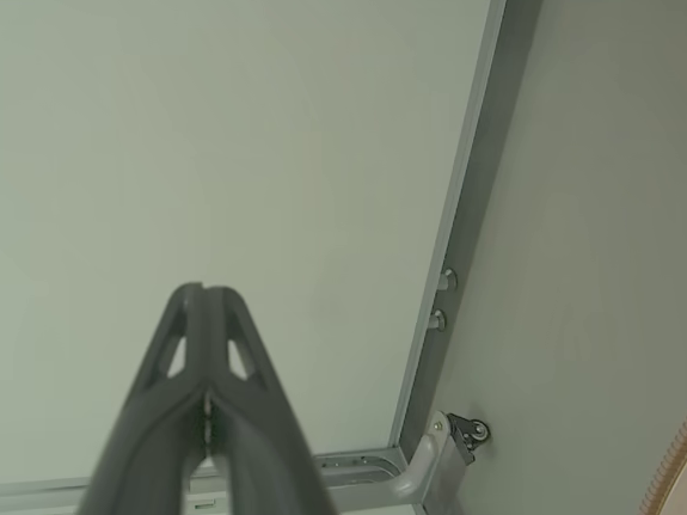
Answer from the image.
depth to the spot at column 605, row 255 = 74.2 centimeters
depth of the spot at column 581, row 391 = 79.9 centimeters
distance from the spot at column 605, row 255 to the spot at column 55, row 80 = 66.5 centimeters
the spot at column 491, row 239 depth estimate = 95.3 centimeters
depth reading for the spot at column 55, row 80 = 64.5 centimeters
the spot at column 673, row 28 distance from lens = 63.2 centimeters
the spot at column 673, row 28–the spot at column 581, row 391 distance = 41.3 centimeters
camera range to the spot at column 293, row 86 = 74.6 centimeters
